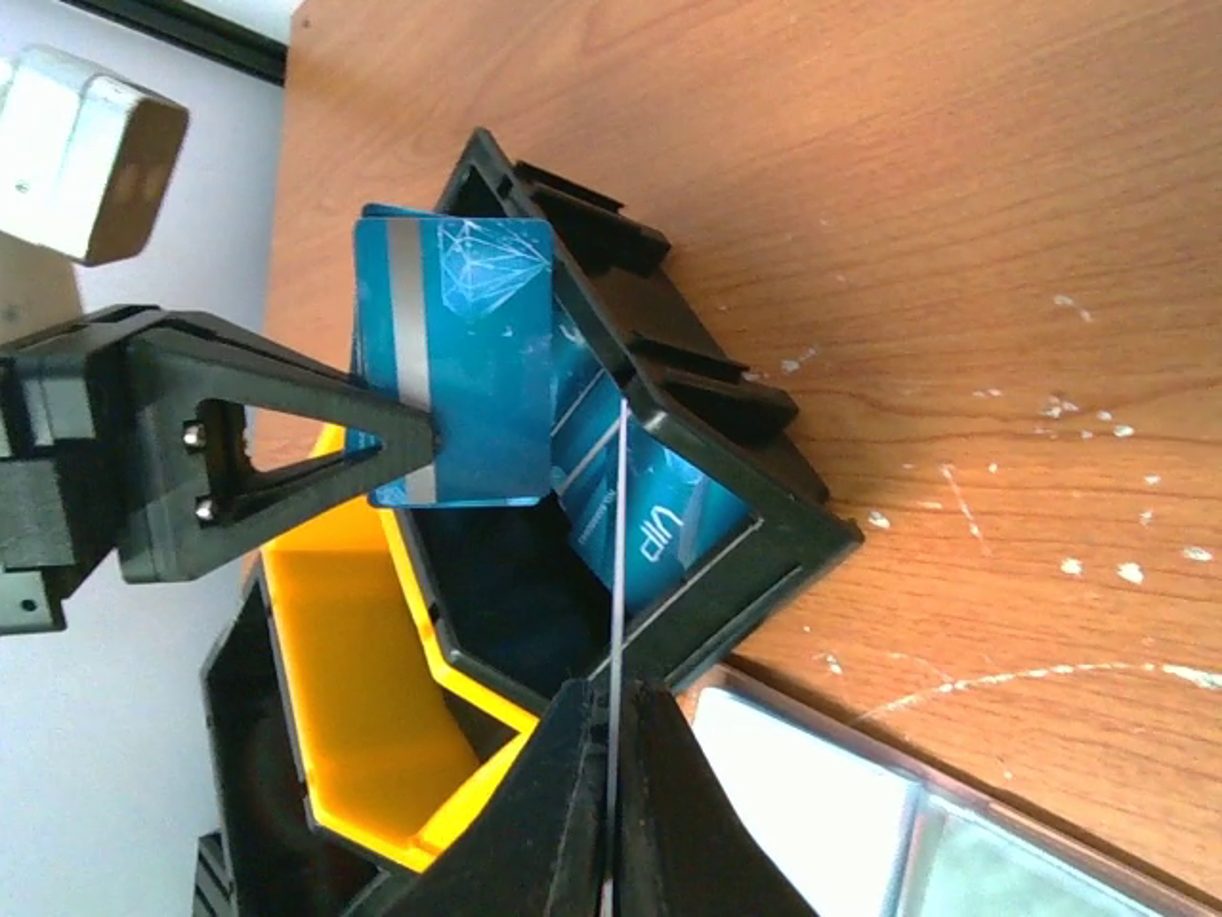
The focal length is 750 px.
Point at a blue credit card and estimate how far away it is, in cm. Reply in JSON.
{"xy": [451, 339], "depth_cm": 21.7}
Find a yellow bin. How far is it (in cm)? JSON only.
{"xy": [396, 782], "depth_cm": 32.5}
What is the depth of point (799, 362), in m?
0.247
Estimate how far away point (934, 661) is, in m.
0.207
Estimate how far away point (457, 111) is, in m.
0.426
